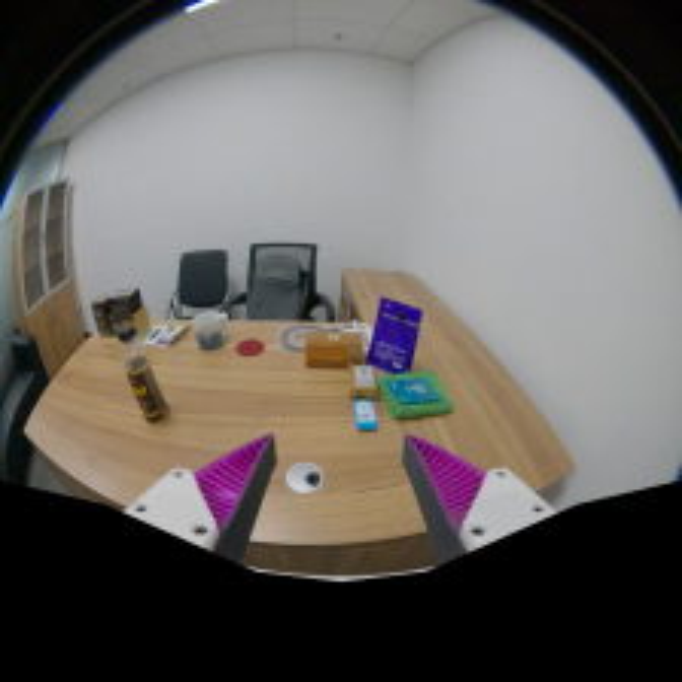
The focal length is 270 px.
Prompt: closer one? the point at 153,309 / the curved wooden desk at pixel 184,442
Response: The curved wooden desk at pixel 184,442

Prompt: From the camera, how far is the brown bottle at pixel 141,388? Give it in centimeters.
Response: 42.4 cm

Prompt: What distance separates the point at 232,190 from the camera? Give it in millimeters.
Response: 1585 mm

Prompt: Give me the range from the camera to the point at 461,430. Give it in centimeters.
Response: 55.5 cm

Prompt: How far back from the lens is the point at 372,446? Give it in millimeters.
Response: 512 mm

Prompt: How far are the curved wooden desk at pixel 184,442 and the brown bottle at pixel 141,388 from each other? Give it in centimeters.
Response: 14.5 cm

